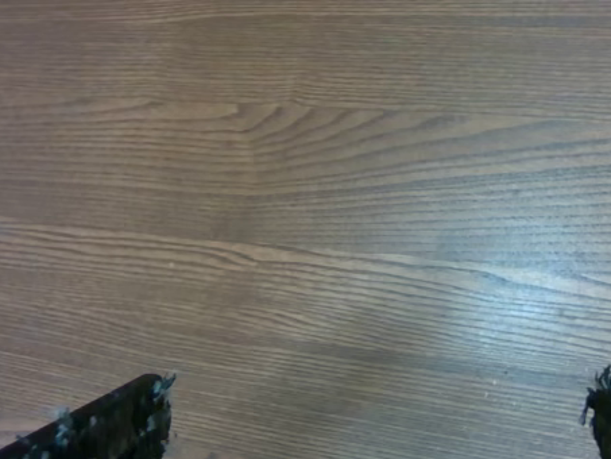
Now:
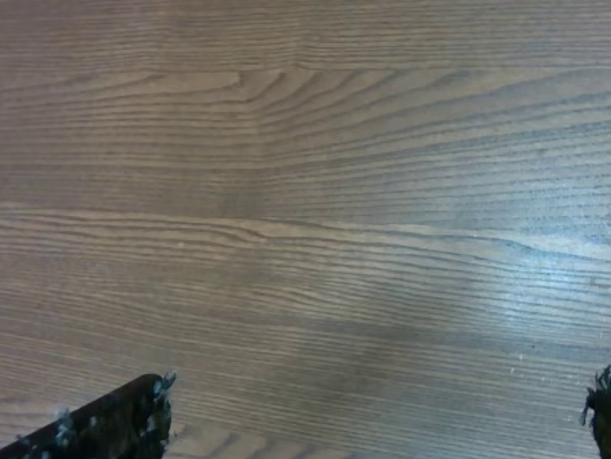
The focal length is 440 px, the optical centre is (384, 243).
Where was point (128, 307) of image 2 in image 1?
[114, 324]
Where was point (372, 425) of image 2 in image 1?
[352, 446]
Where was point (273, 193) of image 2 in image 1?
[264, 219]
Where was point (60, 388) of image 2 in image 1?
[36, 404]
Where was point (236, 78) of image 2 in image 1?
[235, 110]
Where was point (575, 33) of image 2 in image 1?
[548, 87]
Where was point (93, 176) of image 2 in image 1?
[87, 194]
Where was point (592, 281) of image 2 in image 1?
[561, 312]
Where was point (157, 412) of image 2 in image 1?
on the gripper
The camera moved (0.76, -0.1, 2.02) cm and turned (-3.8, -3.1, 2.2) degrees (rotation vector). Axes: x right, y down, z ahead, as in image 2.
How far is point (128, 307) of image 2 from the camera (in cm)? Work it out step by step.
In image 1: (114, 324)
Lens distortion: small
Without the rotation = (114, 324) rotated by (3.8, 3.1, -2.2) degrees = (151, 302)
Shift in x = 151 - 128 = 23 px
Pixels from centre = 151 - 384 = -233 px
Depth = (focal length * move right - pixels from centre * move ahead) / shift = (440 * 0.76 - (-233) * 2.02) / 23 = (334.4 - (-470.66)) / 23 = 805.06 / 23 = 35.0 cm
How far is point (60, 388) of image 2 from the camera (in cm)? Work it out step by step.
In image 1: (36, 404)
Lens distortion: small
Without the rotation = (36, 404) rotated by (3.8, 3.1, -2.2) degrees = (86, 378)
Shift in x = 86 - 60 = 26 px
Pixels from centre = 86 - 384 = -298 px
Depth = (focal length * move right - pixels from centre * move ahead) / shift = (440 * 0.76 - (-298) * 2.02) / 26 = (334.4 - (-601.96)) / 26 = 936.36 / 26 = 36.0 cm
